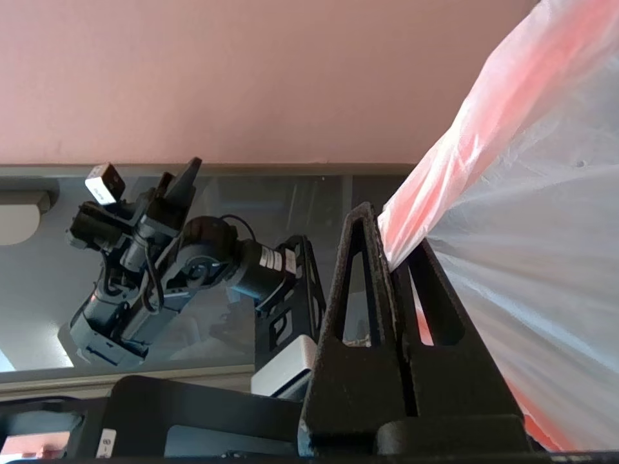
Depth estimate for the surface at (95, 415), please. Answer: roughly 36.4 cm
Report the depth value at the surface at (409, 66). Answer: roughly 68.9 cm
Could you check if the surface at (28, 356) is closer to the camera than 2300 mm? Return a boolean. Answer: true
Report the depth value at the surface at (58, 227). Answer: roughly 83.4 cm
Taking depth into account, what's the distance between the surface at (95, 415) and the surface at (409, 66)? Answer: roughly 65.0 cm
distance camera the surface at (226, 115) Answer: roughly 73.4 cm
